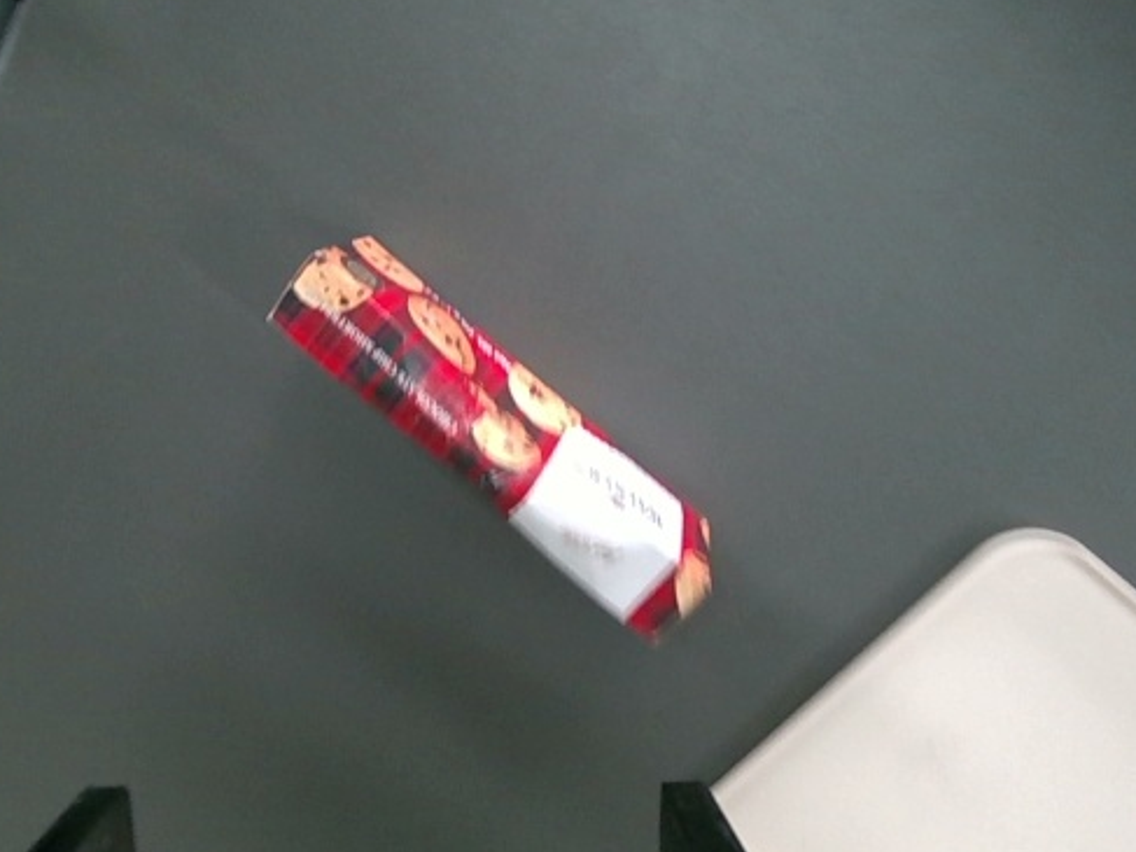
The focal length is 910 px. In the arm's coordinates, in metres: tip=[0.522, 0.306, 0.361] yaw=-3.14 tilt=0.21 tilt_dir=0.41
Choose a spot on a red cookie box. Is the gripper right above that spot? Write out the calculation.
Red cookie box: at (493, 430)
Where the gripper would land: (539, 466)
Offset right in the picture ≈ -0.022 m
Offset up in the picture ≈ 0.016 m
Picture right, in the arm's axes = (cos(yaw), sin(yaw)) = (cos(-3.14), sin(-3.14)) = (-1.000, -0.002)
Picture up, in the arm's axes = (-sin(yaw), cos(yaw)) = (0.002, -1.000)
Move = offset right · picture right + offset up · picture up = -0.022 · (-1.000, -0.002) + 0.016 · (0.002, -1.000) = (0.022, -0.016) m
Target = tip + move = (0.522, 0.306) + (0.022, -0.016) = (0.544, 0.290) m
Distance to move = √(0.022² + (-0.016)²) = 0.027 m
Lined up (within 0.02 m)? 0.027 ≥ 0.02, so no
